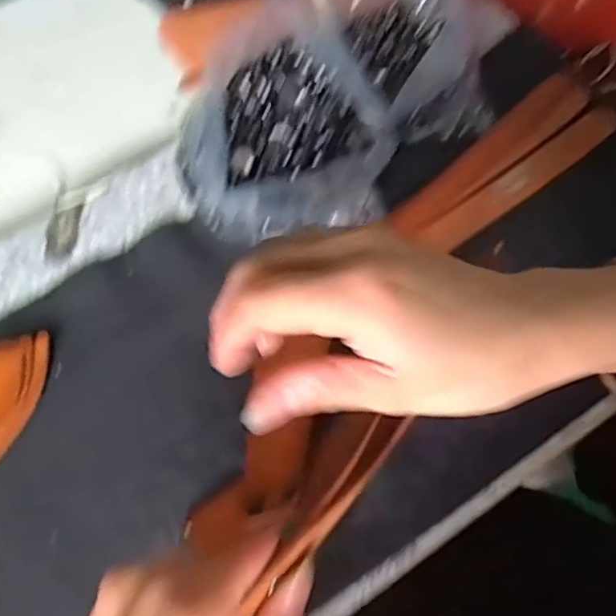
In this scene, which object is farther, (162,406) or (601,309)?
(162,406)

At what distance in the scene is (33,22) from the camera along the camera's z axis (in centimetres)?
44.8

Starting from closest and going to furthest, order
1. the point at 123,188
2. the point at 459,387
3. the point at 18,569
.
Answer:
the point at 459,387
the point at 18,569
the point at 123,188

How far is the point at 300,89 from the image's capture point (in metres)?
0.344

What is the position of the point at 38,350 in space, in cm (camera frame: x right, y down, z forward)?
(-15.1, 2.4, 34.2)

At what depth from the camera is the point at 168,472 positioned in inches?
12.60

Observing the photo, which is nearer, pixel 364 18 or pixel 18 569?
pixel 18 569

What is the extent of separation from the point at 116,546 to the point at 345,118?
0.262 meters

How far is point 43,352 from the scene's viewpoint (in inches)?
13.47

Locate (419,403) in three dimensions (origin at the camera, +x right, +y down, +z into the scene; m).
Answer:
(0.037, 0.032, 0.189)

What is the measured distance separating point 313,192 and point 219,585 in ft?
0.666

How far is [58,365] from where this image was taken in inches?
13.46

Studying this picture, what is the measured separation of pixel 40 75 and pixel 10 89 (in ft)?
0.076

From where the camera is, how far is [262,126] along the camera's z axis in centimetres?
34.0

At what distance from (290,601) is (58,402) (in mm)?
199

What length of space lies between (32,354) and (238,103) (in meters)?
0.185

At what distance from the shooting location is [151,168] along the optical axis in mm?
395

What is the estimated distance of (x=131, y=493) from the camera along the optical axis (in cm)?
31.5

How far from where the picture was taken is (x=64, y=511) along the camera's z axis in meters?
0.312

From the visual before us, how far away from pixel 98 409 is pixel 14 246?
0.125m

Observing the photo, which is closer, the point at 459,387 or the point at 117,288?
the point at 459,387

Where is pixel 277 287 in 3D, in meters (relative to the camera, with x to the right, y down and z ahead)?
(-0.009, -0.006, 0.185)

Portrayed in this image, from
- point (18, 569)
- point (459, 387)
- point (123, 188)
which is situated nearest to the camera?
point (459, 387)
